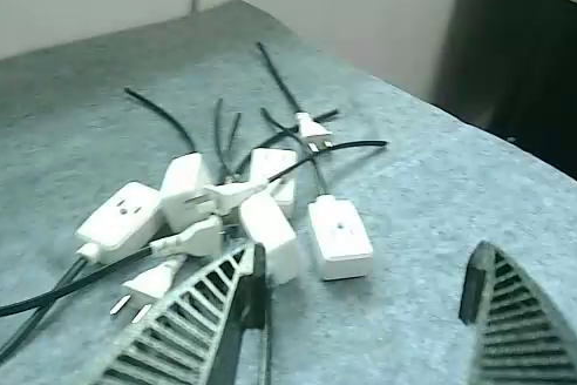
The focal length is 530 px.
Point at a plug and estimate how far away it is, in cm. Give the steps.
Location: (127, 221)
Edges: (86, 257), (157, 194)
Size in pixels = √((157 - 86)² + (257 - 194)²) = 95 px
Physical size ≈ 5.5 cm
Depth = focal length × physical size / size in pixels = 530 × 5.5 / 95 = 30.7 cm
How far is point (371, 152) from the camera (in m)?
0.420
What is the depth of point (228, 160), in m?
0.395
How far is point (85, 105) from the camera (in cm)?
43.1
